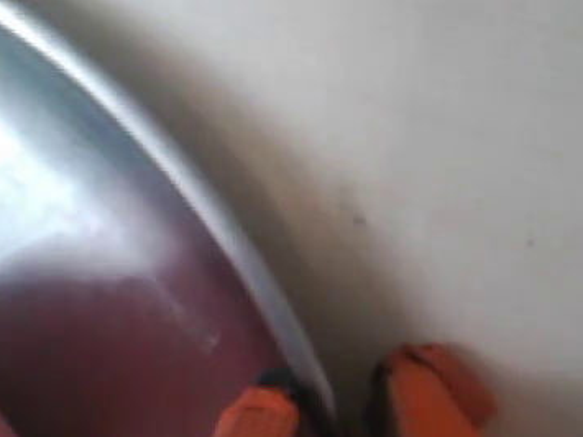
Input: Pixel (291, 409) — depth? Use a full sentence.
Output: The camera is separated from pixel (291, 409) by 10.1 centimetres.
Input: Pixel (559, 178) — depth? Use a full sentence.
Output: The camera is separated from pixel (559, 178) by 10.3 centimetres.
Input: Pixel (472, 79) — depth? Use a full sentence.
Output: The camera is separated from pixel (472, 79) by 10.6 centimetres.
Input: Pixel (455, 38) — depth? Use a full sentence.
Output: The camera is separated from pixel (455, 38) by 10.6 centimetres.
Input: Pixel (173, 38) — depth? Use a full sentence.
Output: The camera is separated from pixel (173, 38) by 12.7 centimetres.
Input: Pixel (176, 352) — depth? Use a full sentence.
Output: The camera is separated from pixel (176, 352) by 12.7 centimetres.
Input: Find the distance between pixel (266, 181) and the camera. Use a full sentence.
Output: Pixel (266, 181) lies at roughly 12.3 centimetres from the camera.
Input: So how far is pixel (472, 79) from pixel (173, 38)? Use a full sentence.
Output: The distance separating pixel (472, 79) and pixel (173, 38) is roughly 4.8 centimetres.
